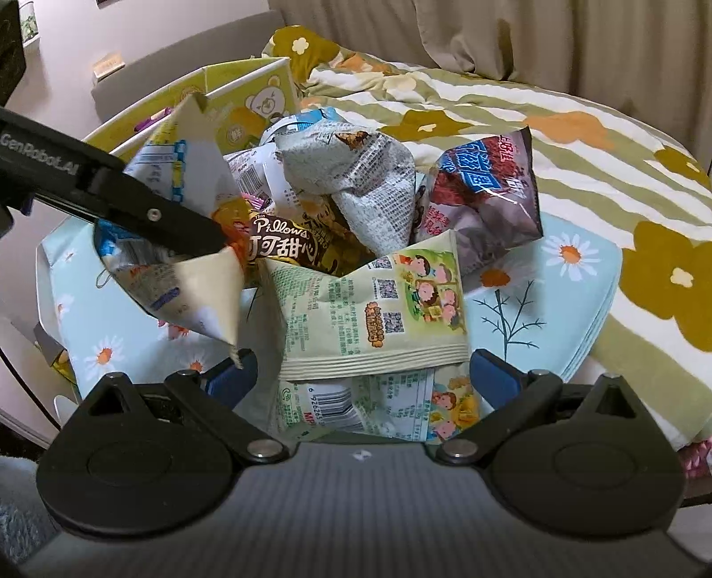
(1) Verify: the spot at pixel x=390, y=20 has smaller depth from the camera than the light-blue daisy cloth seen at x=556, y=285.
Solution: no
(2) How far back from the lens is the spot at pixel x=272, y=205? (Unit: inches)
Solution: 9.1 in
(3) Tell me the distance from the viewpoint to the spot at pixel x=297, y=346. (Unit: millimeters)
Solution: 132 mm
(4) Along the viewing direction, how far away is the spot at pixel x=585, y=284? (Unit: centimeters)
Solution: 20.4 cm
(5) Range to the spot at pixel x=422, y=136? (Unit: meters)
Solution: 0.752 m
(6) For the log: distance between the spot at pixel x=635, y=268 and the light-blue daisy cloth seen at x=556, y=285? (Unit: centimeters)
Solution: 35.6 cm
